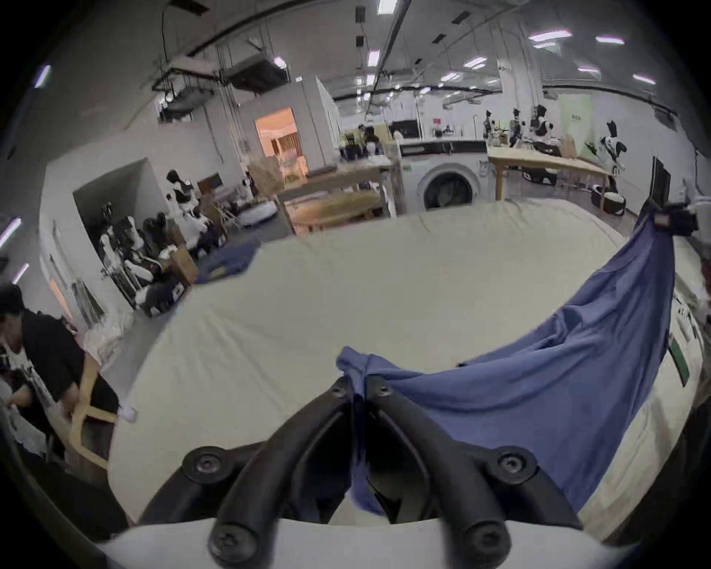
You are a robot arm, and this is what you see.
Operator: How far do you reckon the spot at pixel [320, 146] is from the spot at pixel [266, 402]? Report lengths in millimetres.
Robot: 6127 mm
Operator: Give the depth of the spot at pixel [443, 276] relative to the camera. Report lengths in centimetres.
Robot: 48.1 cm
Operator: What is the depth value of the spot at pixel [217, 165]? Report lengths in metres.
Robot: 4.168 m
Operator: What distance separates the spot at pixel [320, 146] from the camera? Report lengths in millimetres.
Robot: 4889 mm
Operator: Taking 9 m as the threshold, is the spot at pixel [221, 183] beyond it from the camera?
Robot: No
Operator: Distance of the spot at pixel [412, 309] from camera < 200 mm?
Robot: No
